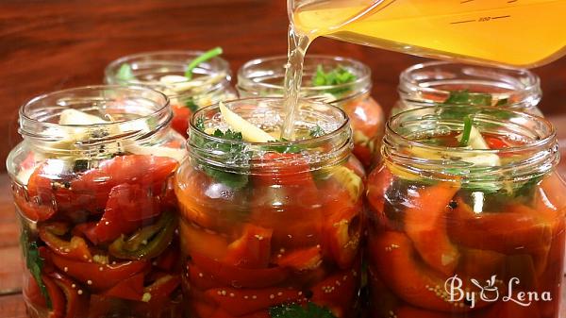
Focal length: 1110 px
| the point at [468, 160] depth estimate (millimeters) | 513 |
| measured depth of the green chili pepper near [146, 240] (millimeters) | 562 |
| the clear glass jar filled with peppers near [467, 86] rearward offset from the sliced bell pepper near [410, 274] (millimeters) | 153 |
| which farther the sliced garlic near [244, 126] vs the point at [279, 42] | point at [279, 42] |
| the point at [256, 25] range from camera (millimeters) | 796 |
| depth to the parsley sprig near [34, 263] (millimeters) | 569 |
